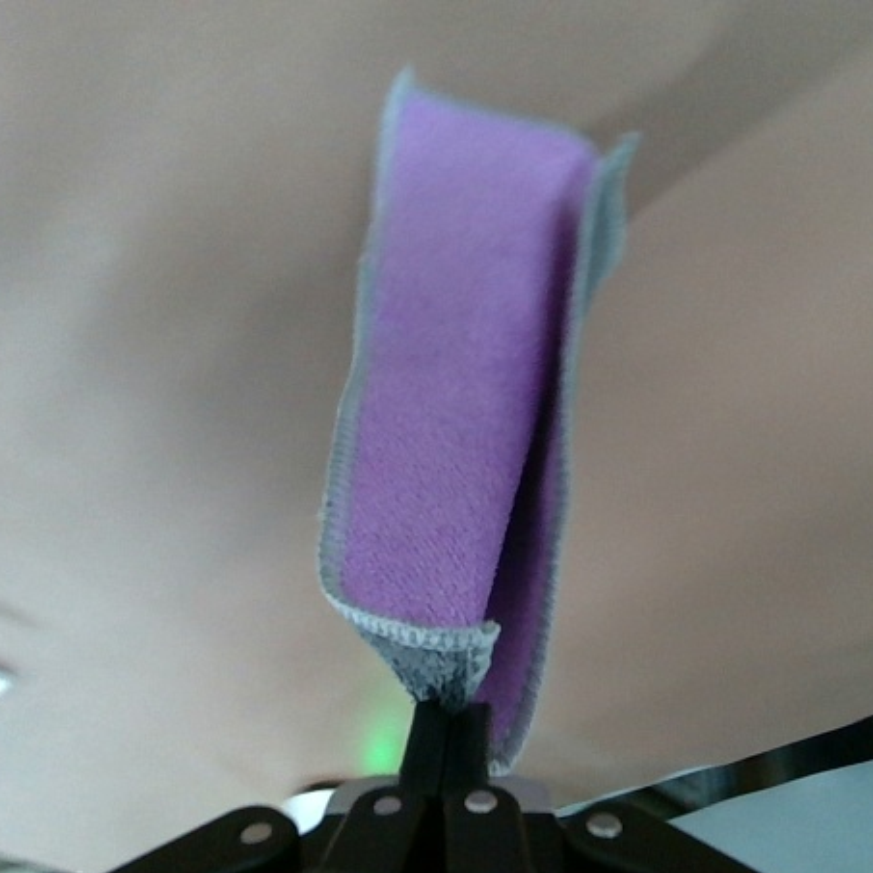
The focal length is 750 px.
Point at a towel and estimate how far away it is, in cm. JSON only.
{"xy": [496, 211], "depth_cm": 25.1}
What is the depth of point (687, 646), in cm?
68.8
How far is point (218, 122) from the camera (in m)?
0.393
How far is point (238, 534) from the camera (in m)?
0.606
